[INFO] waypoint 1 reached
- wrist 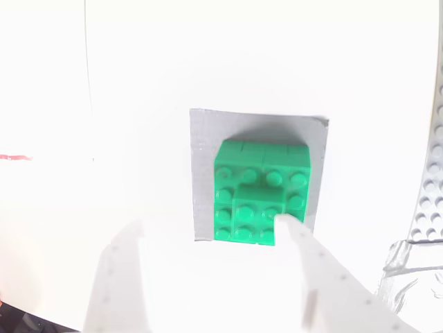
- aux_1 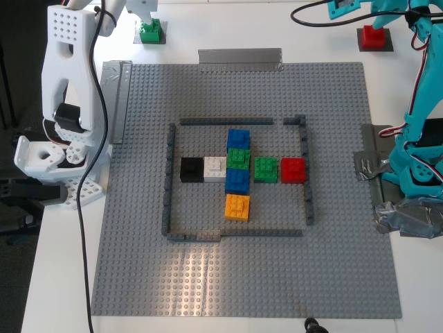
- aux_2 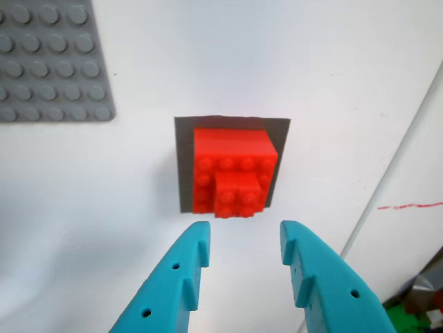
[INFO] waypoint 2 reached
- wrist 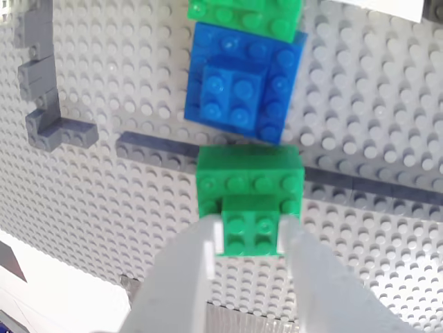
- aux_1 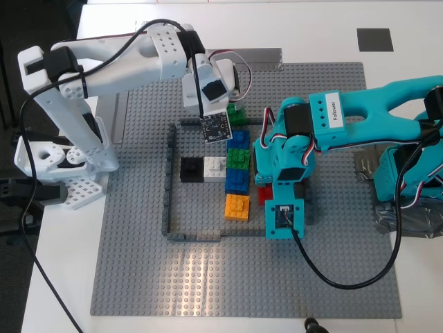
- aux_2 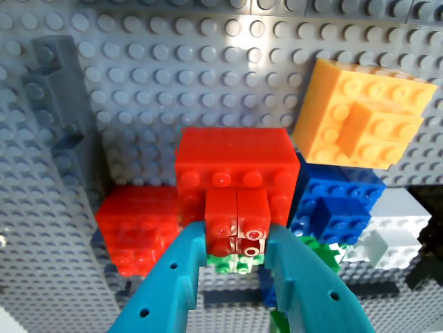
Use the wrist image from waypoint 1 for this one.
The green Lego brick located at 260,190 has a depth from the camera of twelve centimetres.
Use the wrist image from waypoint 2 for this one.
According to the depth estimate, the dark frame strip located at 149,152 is fifteen centimetres from the camera.
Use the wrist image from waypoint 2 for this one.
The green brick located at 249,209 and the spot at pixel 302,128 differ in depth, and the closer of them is the green brick located at 249,209.
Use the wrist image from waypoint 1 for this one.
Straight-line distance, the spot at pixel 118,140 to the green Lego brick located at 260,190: six centimetres.
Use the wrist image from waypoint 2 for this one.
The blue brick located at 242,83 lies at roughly ten centimetres from the camera.
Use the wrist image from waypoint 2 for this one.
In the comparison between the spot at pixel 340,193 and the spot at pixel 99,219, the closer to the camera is the spot at pixel 340,193.
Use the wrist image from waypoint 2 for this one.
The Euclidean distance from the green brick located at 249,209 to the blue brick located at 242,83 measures four centimetres.
